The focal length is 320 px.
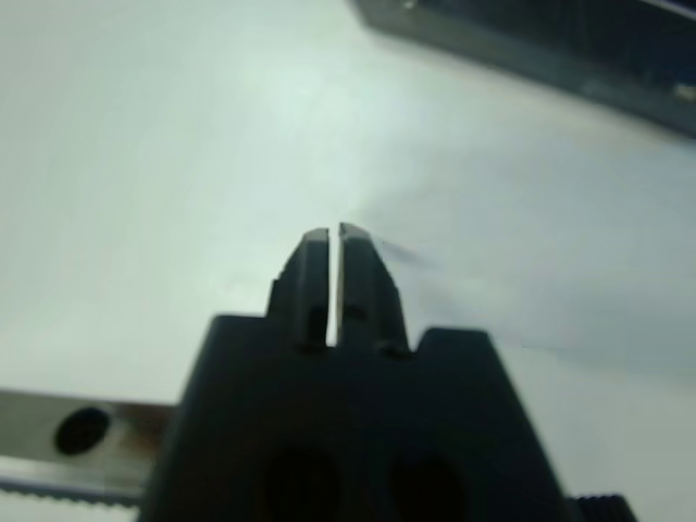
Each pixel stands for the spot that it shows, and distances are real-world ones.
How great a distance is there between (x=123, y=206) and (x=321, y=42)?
0.460ft

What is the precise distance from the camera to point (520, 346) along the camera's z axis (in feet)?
0.434

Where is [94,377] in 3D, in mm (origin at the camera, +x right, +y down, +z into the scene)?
(-176, 85, 235)

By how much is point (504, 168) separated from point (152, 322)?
207mm

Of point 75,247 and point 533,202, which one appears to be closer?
point 533,202

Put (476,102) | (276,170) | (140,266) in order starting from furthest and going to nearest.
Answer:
(140,266)
(276,170)
(476,102)

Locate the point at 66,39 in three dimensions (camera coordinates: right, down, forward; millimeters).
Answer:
(-147, -124, 171)

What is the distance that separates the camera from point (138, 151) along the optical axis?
172mm

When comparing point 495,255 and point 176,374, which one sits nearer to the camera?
point 495,255

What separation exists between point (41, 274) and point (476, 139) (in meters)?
0.290

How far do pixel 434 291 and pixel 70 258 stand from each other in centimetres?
23.2

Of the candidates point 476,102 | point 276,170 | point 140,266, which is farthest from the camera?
point 140,266

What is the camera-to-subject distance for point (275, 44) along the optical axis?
0.444 ft

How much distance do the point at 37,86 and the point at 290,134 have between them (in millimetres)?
173

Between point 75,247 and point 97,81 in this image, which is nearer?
point 97,81

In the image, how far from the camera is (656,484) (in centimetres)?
12.9

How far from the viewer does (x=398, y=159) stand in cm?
13.0

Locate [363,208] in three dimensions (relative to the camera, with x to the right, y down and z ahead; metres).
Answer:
(0.014, -0.024, 0.139)

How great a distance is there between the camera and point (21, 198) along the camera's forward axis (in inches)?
8.51

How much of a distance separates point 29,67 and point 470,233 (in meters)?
0.267

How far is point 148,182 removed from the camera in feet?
0.573

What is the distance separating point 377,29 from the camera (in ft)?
0.401

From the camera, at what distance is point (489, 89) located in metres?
0.115
